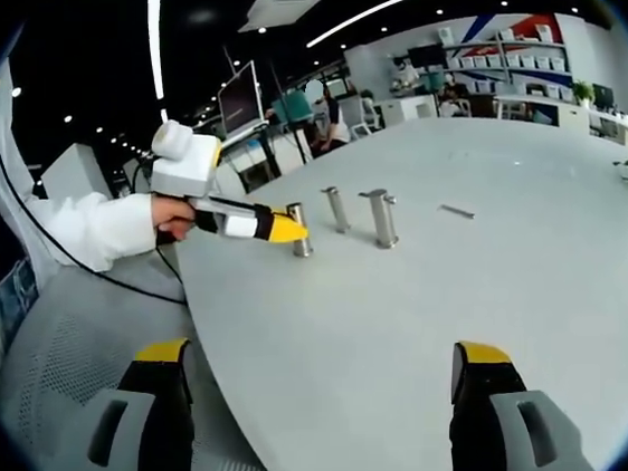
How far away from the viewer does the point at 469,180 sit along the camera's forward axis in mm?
330

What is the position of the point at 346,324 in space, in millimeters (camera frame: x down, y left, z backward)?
(75, -28, -190)

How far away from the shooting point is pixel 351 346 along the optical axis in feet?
0.556

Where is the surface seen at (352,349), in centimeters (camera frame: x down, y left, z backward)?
(8.8, -3.0, -16.7)

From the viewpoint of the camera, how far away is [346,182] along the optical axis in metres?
0.485

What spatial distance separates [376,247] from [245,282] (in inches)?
6.61

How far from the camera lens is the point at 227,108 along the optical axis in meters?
0.881

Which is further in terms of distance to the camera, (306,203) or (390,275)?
(306,203)

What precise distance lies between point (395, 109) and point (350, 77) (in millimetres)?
2356

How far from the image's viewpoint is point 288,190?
57.1 cm

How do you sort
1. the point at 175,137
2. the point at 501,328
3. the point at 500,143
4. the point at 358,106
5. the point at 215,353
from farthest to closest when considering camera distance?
the point at 358,106
the point at 500,143
the point at 215,353
the point at 175,137
the point at 501,328

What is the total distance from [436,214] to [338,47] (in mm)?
5809

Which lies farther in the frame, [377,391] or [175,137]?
[175,137]

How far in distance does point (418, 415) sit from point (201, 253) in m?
0.432

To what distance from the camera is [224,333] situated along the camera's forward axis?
0.223 meters

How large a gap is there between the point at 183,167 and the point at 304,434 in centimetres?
24.4

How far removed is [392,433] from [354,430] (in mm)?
25

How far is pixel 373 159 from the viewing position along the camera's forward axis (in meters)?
0.577

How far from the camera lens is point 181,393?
0.064 meters

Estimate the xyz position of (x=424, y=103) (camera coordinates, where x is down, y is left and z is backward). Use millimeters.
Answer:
(-2200, -1820, -3188)

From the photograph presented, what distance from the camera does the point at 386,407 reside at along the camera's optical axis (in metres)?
0.118

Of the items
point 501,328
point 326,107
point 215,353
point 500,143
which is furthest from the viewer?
point 326,107
